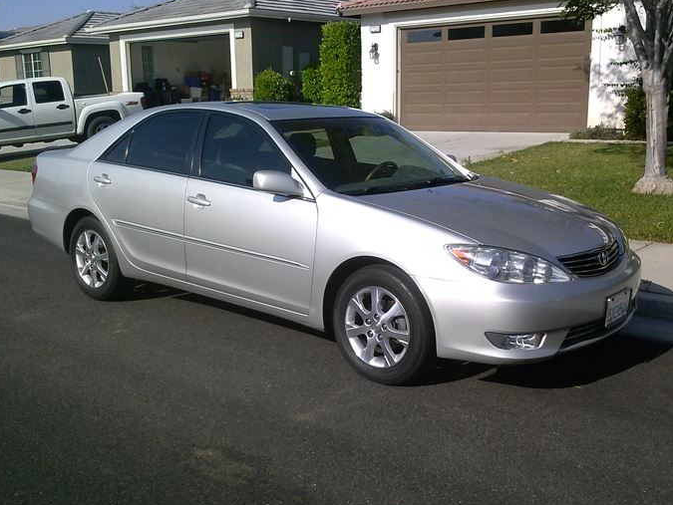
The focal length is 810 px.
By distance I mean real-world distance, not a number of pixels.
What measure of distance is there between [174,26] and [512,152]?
14.7m

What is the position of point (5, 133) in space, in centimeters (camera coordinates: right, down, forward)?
(-748, -268, 1846)

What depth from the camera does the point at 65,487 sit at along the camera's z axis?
143 inches

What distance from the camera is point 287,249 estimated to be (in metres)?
5.17

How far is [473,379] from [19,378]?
279 centimetres

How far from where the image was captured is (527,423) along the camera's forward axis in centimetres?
433

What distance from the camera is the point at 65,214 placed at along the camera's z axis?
6.80 m

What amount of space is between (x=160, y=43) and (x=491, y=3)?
1602cm

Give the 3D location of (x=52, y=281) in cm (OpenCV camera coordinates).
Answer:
(-263, 27, 756)

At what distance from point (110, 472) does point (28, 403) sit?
1.11 m

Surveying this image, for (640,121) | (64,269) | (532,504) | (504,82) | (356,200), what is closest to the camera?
(532,504)

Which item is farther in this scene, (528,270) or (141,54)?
(141,54)

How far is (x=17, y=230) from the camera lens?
34.3ft

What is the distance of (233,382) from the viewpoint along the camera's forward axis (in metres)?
4.95

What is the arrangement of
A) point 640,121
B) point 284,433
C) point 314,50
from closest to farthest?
point 284,433 → point 640,121 → point 314,50

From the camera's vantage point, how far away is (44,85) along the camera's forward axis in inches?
742

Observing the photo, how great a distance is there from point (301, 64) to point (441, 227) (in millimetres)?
21038

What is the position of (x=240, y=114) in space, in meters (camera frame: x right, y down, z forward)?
(-0.68, -0.99, 5.80)

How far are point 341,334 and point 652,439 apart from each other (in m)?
1.86

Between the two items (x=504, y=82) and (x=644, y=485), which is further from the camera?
(x=504, y=82)

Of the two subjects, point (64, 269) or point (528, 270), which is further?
point (64, 269)

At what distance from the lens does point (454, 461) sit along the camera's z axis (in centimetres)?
389

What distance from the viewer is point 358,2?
20141 millimetres
